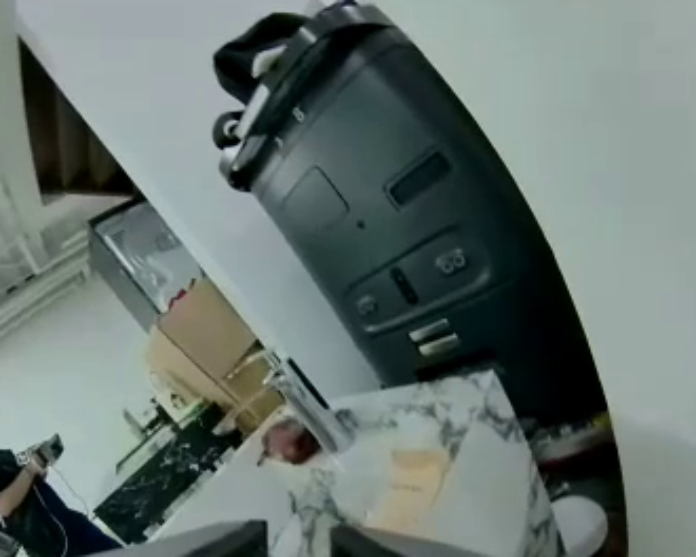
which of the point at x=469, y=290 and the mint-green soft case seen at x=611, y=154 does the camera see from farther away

not found

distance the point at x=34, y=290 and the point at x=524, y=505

roughly 380.0 centimetres

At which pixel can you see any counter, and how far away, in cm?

x=475, y=450, 24.4 centimetres

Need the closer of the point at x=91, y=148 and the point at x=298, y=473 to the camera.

the point at x=298, y=473

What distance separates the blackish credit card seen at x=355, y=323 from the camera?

not found

